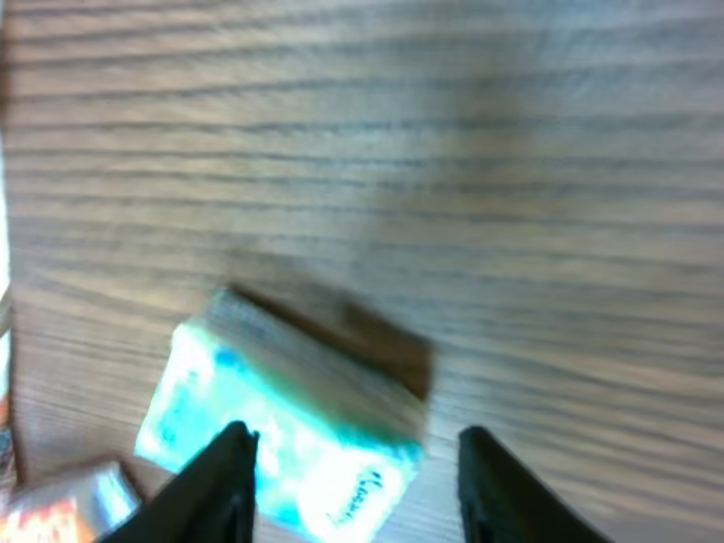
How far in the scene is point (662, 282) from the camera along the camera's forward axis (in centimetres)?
12.8

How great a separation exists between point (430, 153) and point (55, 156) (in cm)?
11.3

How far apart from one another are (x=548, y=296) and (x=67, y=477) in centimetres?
19.0

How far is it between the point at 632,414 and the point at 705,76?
0.09 meters

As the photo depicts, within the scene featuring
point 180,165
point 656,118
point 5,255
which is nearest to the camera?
point 656,118

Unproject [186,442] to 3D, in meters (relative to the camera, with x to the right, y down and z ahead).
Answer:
(-0.049, 0.048, 0.137)

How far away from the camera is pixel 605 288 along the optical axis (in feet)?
0.43

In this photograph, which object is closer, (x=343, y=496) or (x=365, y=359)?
(x=343, y=496)

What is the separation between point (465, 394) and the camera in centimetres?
15.1

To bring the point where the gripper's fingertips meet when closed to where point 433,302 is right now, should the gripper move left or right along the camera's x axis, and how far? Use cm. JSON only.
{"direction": "right", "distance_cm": 2.0}

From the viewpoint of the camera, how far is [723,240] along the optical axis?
0.12 m

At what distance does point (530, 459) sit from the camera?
0.507 feet

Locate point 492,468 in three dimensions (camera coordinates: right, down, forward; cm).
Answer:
(2.0, 3.0, 7.4)

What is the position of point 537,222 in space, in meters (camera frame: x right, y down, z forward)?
(0.047, -0.013, 0.129)

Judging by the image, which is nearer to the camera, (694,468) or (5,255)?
(694,468)

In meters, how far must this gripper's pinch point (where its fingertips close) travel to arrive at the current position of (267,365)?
0.05

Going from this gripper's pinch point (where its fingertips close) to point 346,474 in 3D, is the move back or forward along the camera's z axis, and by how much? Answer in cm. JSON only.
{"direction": "forward", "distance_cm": 3.3}

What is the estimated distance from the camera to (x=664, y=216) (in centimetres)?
12.3

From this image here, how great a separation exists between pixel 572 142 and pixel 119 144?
0.13 meters

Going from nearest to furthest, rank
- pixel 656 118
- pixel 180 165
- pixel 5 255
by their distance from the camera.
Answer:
pixel 656 118 < pixel 180 165 < pixel 5 255

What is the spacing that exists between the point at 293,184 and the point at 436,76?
0.05 m

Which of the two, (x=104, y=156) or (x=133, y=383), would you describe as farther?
(x=133, y=383)

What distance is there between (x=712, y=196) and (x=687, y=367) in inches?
1.90

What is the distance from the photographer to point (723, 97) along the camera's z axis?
0.366 ft

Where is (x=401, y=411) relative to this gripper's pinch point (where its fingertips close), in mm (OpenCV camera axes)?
(11, 7, 52)

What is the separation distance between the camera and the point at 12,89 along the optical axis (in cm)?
14.4

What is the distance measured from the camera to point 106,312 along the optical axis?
166 millimetres
